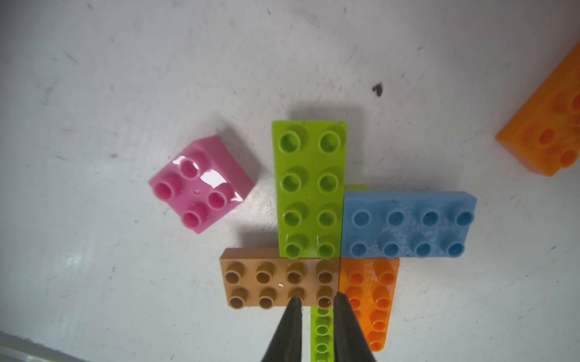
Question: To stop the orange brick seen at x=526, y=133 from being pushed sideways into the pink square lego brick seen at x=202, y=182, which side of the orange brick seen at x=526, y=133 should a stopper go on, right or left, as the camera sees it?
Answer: left

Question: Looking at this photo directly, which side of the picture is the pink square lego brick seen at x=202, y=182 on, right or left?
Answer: left

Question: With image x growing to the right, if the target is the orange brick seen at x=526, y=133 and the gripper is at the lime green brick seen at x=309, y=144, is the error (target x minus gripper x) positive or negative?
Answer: positive

